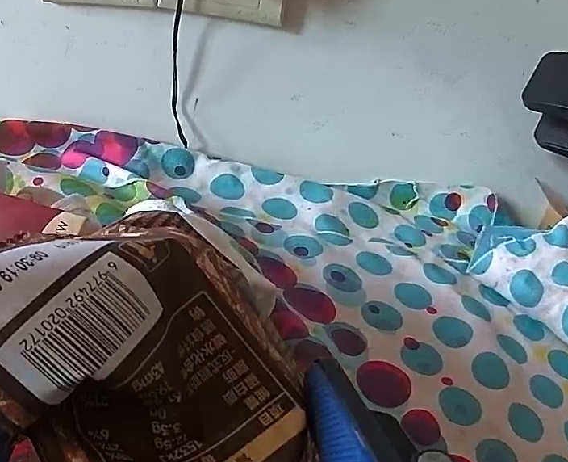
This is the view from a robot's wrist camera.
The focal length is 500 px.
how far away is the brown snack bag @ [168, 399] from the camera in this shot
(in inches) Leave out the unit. 3.8
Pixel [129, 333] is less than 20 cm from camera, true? yep
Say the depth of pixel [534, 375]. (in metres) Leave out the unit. 0.254
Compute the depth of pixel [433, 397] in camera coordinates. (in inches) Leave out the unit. 8.9
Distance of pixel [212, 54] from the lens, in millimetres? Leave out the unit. 331
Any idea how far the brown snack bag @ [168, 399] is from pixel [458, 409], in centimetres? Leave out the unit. 17.5
